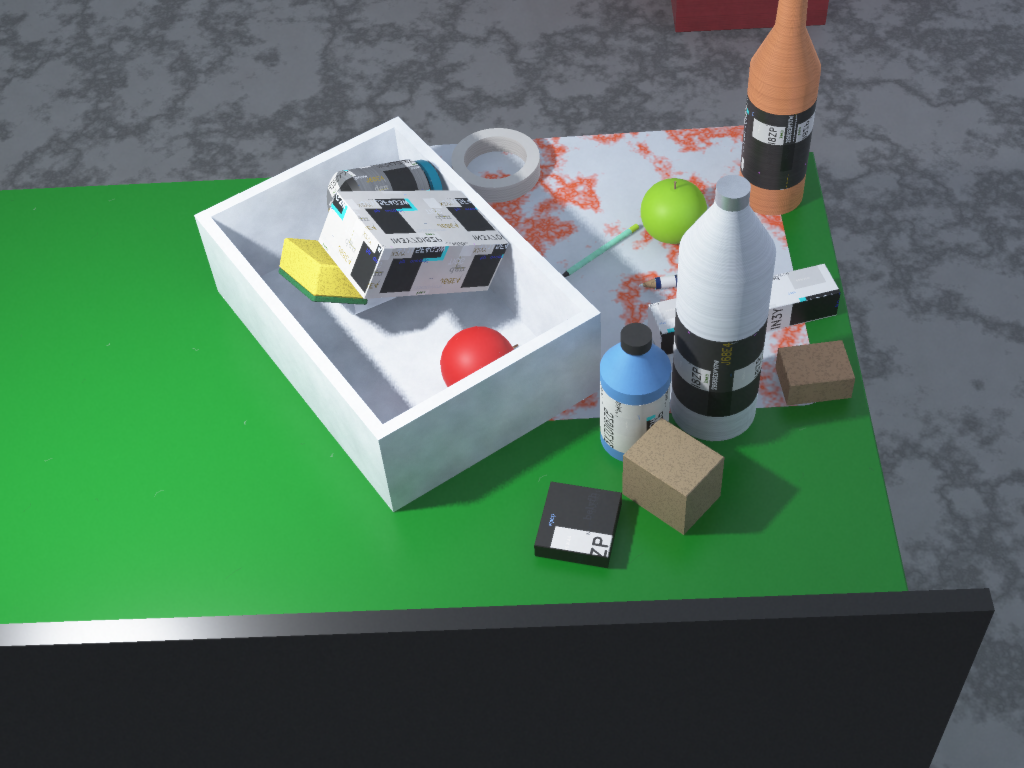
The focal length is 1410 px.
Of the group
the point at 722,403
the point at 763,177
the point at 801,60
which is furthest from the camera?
the point at 763,177

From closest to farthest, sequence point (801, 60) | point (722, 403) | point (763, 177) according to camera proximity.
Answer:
point (722, 403), point (801, 60), point (763, 177)

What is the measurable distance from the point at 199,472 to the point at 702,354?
0.53 m

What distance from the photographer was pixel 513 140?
1716 mm

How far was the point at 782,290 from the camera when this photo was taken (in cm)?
151.6

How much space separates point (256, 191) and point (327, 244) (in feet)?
0.50

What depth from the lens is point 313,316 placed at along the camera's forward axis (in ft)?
5.17

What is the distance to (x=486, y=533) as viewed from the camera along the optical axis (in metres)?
1.39

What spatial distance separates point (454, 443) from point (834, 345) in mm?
412

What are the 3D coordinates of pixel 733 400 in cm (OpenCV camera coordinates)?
(21.9, 1.6, 139.3)

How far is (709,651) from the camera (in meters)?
1.14

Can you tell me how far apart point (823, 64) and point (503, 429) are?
5.624 feet

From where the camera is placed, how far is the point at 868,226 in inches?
101.00

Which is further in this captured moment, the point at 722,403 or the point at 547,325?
the point at 547,325

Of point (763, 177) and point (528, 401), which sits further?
point (763, 177)

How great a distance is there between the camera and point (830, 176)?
2.65 metres

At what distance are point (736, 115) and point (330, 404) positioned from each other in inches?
62.97

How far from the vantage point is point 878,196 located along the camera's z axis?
8.573 feet

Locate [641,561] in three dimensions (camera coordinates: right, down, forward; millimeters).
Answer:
(125, 171, 1356)

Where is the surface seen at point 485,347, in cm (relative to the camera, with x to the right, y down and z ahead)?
(-2.7, -3.7, 142.6)

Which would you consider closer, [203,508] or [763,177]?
[203,508]

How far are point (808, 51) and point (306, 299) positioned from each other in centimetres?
61.1

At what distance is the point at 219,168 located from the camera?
9.053 ft
